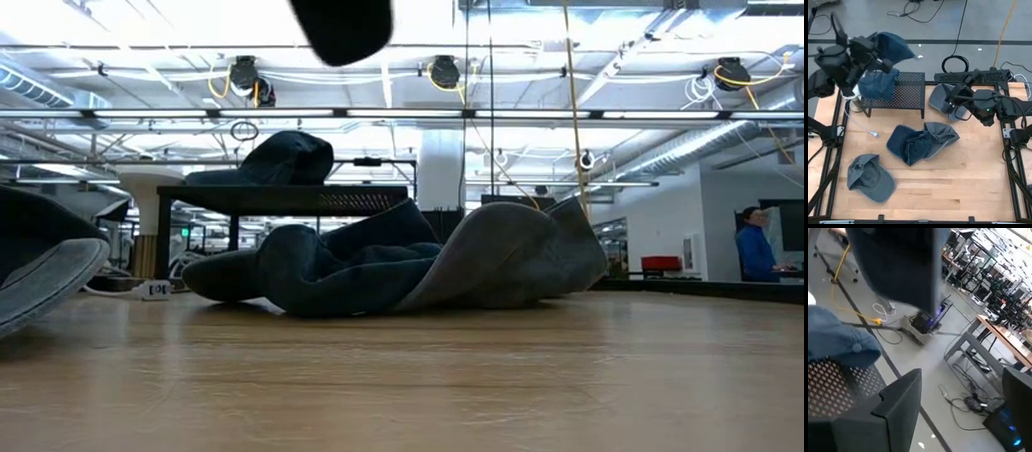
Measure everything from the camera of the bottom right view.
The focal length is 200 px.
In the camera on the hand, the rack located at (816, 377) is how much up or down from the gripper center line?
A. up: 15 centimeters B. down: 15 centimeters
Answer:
B. down: 15 centimeters
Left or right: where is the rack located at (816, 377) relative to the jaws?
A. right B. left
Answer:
B. left
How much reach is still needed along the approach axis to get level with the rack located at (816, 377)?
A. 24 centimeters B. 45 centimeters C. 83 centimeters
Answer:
A. 24 centimeters
